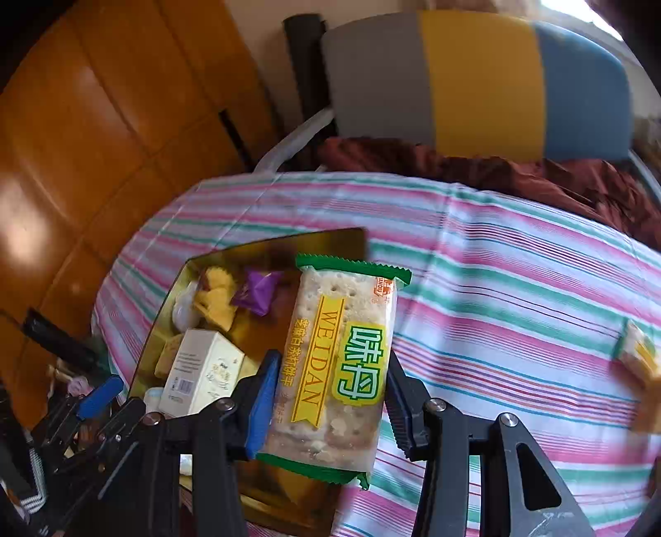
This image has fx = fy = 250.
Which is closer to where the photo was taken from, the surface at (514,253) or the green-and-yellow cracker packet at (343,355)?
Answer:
the green-and-yellow cracker packet at (343,355)
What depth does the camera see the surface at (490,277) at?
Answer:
9.1 in
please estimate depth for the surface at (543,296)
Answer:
7.9 in
